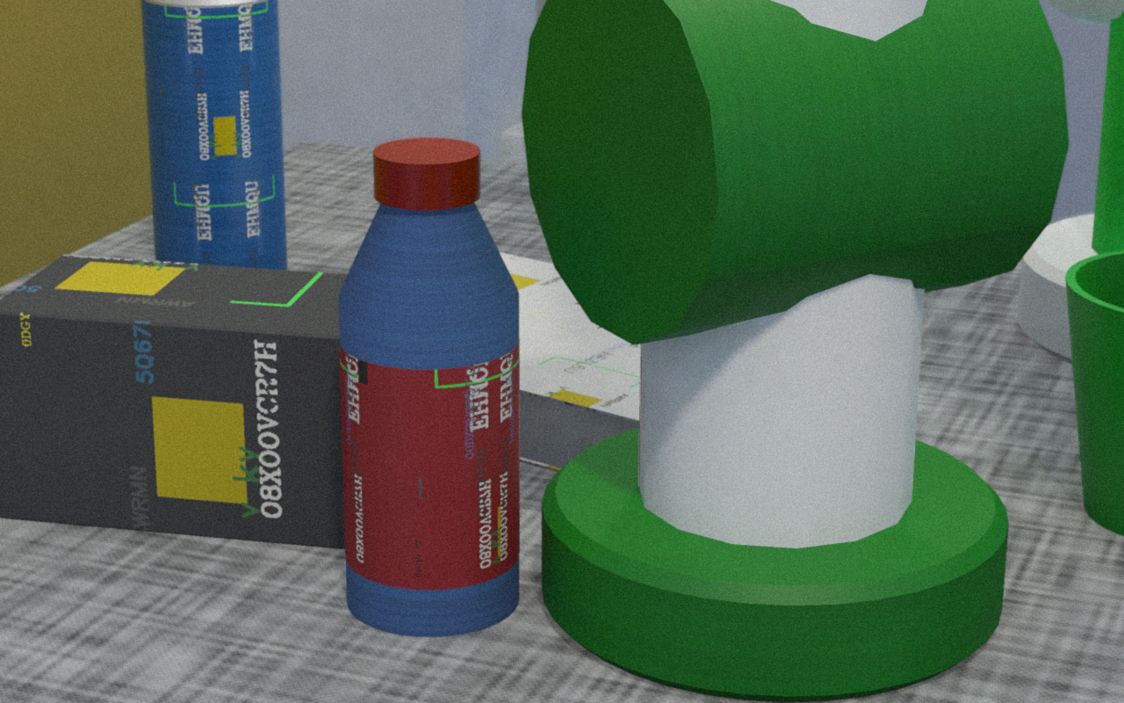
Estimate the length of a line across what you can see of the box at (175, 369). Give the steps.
Real size ~ 9.0 cm
Edges: (165, 532), (183, 264)
Apparent size = sqrt((183 - 165)**2 + (532 - 264)**2) = 269 px
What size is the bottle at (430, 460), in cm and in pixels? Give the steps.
Real size ~ 14.2 cm
Edges: (425, 138), (434, 636)
Apparent size = sqrt((434 - 425)**2 + (636 - 138)**2) = 498 px
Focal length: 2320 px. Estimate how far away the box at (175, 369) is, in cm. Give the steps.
Depth = focal length * real size / apparent size = 2320 * 9.0 / 269 = 77.6 cm
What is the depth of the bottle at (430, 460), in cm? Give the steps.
Depth = focal length * real size / apparent size = 2320 * 14.2 / 498 = 66.2 cm
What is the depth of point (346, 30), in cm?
353.7
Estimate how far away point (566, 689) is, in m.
0.64
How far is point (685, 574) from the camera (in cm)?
62.6
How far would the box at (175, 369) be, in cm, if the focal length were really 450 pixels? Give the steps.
Depth = focal length * real size / apparent size = 450 * 9.0 / 269 = 15.1 cm
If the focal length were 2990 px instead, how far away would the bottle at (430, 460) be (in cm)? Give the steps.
Depth = focal length * real size / apparent size = 2990 * 14.2 / 498 = 85.3 cm
